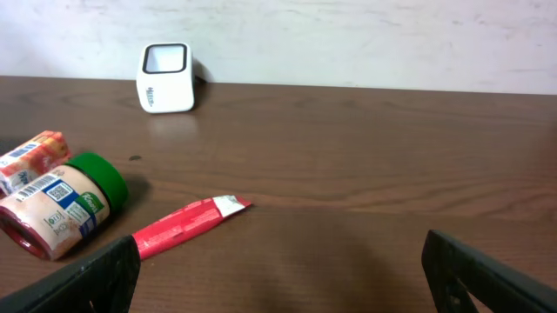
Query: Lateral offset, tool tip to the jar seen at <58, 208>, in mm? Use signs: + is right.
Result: -180
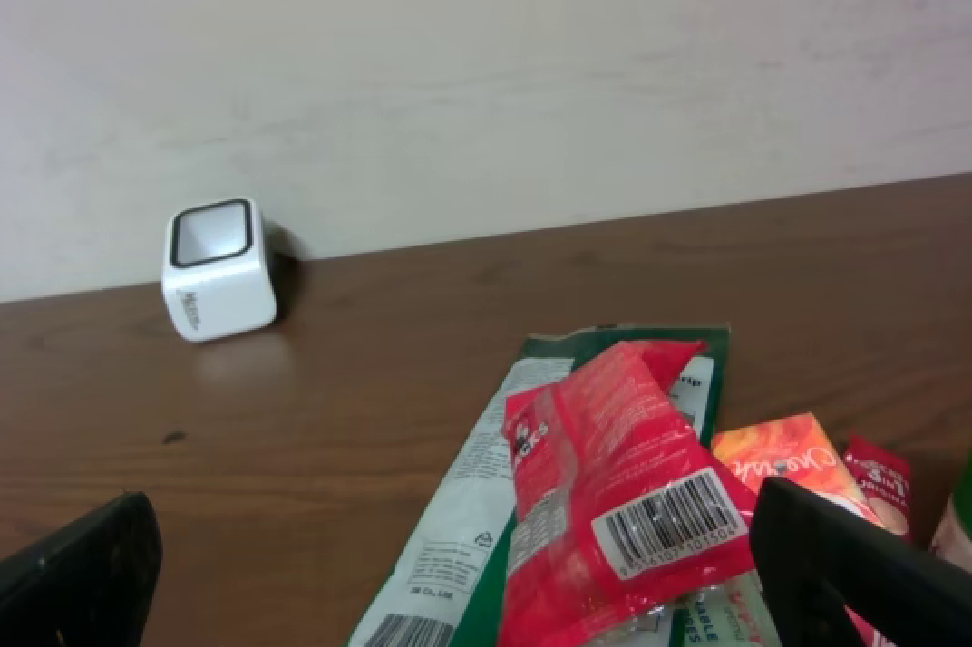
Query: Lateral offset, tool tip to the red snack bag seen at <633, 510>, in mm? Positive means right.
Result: 61
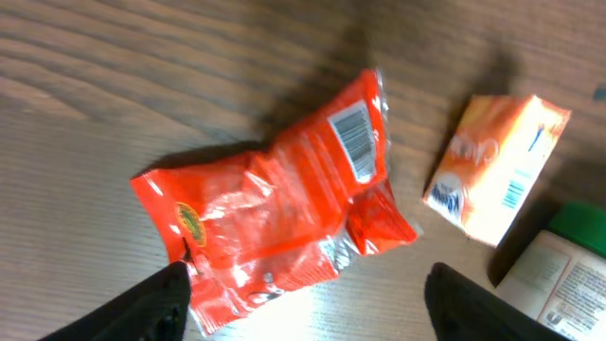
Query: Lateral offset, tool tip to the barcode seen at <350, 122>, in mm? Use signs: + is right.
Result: 24
